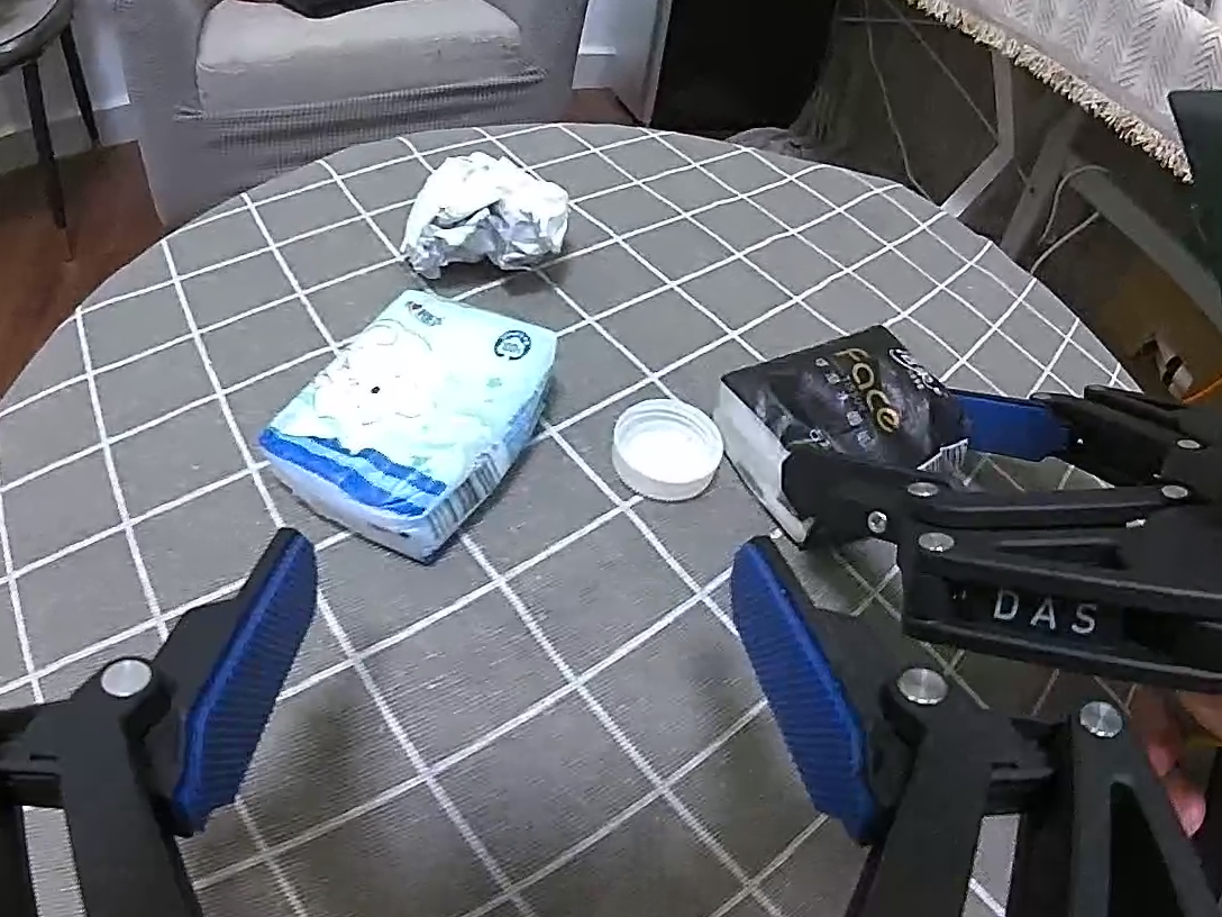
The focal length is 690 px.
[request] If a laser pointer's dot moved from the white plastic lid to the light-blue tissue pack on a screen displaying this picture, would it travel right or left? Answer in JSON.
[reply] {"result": "left"}
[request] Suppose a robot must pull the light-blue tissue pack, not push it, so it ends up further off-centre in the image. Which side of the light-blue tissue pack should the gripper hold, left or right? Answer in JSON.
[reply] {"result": "left"}
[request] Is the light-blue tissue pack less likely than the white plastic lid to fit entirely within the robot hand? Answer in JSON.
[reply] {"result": "yes"}
